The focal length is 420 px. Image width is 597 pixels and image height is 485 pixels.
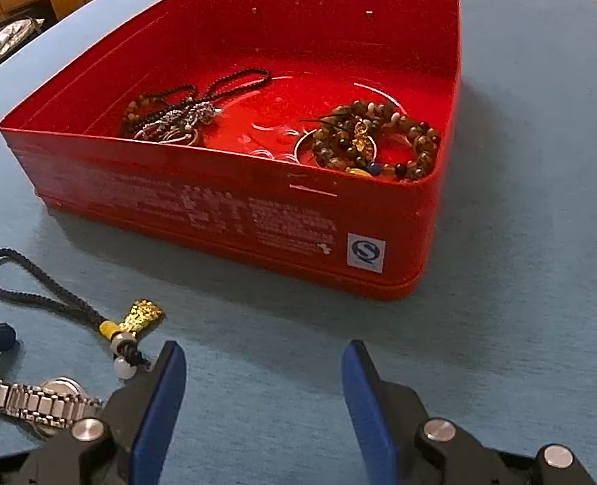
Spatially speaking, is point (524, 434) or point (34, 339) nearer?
point (524, 434)

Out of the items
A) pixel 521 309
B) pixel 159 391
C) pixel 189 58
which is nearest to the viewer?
pixel 159 391

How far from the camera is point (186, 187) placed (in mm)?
171

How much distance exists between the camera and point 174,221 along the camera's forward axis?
0.20m

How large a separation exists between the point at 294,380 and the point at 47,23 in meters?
3.17

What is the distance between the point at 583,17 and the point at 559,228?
49.8 centimetres

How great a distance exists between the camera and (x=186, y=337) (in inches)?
6.89

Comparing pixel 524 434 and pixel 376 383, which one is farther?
pixel 524 434

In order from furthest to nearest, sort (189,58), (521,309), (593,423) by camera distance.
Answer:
(189,58) > (521,309) > (593,423)

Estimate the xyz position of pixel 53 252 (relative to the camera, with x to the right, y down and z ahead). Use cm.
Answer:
(-14.5, 0.6, 21.6)

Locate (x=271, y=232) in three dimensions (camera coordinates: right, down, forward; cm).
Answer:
(-1.1, -0.4, 17.2)

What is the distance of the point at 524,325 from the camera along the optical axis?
164 mm

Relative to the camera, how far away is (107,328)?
0.548 ft

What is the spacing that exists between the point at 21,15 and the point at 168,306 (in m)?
2.64

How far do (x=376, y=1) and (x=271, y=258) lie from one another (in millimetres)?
231

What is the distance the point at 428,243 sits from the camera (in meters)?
0.18

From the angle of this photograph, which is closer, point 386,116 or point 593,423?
point 593,423

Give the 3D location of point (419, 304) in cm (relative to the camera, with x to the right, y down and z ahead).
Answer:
(5.4, 2.7, 17.7)

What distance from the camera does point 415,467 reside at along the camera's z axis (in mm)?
70

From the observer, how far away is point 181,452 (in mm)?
142

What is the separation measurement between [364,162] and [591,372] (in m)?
0.16

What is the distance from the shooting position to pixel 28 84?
403mm

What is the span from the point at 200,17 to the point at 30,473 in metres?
0.38
